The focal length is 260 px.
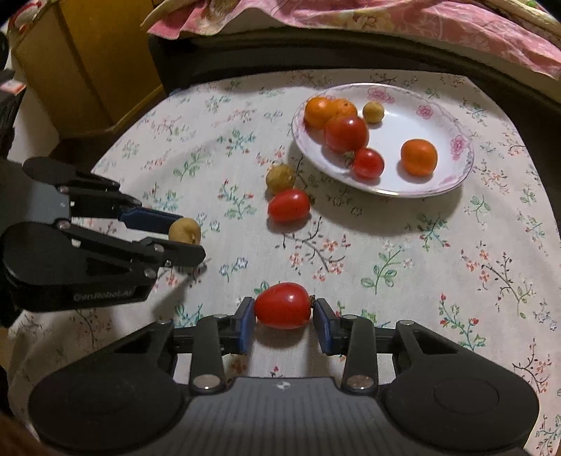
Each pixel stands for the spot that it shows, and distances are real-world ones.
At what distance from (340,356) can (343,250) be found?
0.081 meters

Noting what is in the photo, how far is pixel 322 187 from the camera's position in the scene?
0.234 metres

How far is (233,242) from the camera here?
0.217m

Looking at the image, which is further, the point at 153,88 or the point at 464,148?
the point at 153,88

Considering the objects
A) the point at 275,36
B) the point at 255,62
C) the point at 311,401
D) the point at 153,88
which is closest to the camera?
the point at 311,401

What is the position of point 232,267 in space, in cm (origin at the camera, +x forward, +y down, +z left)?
(20.5, 1.9, 4.1)

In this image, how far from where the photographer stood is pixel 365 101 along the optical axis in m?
0.271

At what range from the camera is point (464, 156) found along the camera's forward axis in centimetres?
19.7

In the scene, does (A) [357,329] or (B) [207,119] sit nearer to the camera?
(A) [357,329]

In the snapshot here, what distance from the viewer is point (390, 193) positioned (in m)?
0.179

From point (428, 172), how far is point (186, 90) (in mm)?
408

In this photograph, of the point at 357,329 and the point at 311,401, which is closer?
the point at 311,401

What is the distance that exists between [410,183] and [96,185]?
262 mm

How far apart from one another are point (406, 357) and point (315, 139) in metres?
0.229

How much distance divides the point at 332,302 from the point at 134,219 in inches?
6.24

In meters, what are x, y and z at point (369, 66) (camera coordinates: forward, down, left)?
(0.307, -0.263, -0.127)

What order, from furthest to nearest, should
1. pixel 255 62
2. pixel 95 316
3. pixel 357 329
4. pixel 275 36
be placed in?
pixel 255 62
pixel 275 36
pixel 95 316
pixel 357 329

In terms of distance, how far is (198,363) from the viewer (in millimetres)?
65

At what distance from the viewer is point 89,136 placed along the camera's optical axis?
0.670m

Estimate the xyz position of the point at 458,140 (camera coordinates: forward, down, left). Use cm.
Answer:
(21.2, -10.8, -18.2)

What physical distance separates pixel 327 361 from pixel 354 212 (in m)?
0.124

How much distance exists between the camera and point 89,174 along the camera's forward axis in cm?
15.4

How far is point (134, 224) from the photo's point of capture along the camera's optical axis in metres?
0.175
